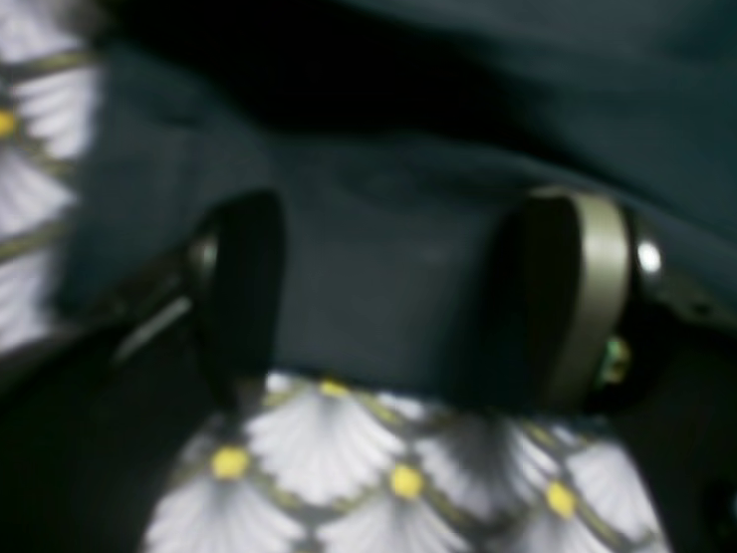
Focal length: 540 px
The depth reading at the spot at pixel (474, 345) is 4.5 inches.
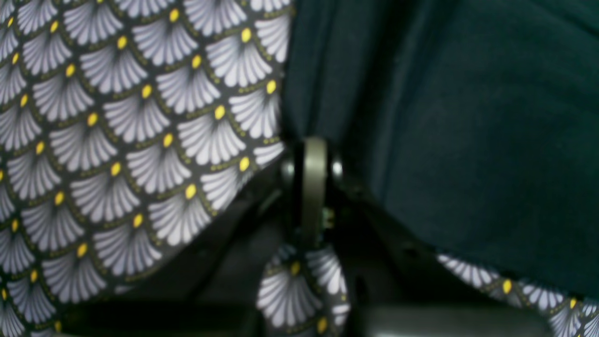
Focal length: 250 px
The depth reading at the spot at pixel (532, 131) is 4.7 inches.
